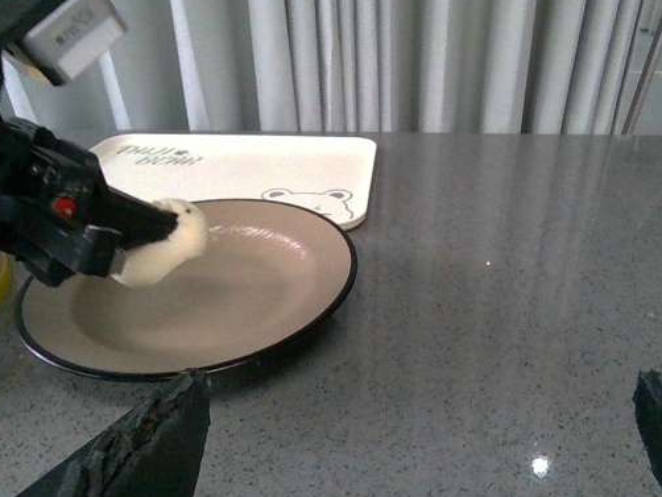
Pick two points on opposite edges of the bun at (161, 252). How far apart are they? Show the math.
Physical size ≈ 6.3 cm
Edge pixels: (140, 286), (193, 203)
Apparent size = √((193 − 140)² + (286 − 203)²) = 98 px
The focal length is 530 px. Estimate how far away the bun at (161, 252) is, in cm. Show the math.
Depth = focal length × physical size / apparent size = 530 × 6.3 / 98 = 34.1 cm
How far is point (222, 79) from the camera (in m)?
0.778
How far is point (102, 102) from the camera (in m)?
0.836
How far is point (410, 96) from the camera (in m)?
0.798
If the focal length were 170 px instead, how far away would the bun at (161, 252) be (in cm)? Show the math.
Depth = focal length × physical size / apparent size = 170 × 6.3 / 98 = 10.9 cm
